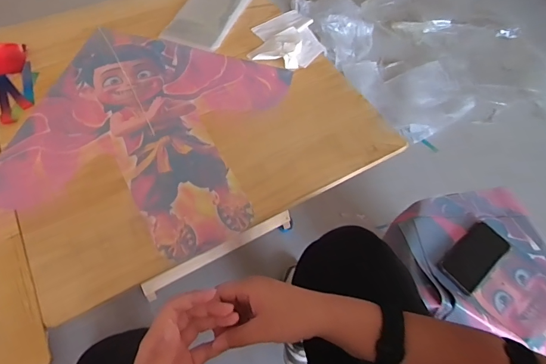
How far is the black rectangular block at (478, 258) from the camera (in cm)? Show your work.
Opposite edges: (496, 232), (451, 281)
Physical size ~ 13.9 cm
Size in pixels = sqrt((496 - 451)**2 + (281 - 232)**2) = 67 px
Focal length ~ 380 px
Distance = focal length * physical size / size in pixels = 380 * 13.9 / 67 = 78.8 cm
